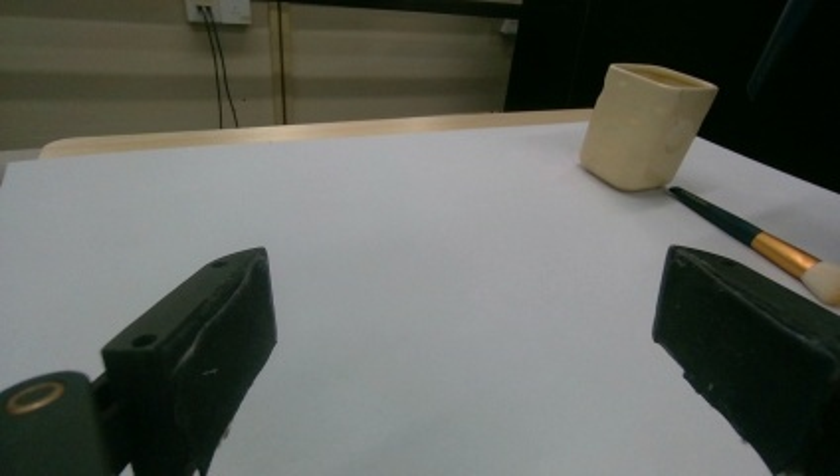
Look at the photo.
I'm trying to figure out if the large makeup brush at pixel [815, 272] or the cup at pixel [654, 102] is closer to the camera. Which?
The large makeup brush is the nearer one.
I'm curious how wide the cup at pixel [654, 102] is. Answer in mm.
The cup at pixel [654, 102]: about 95 millimeters.
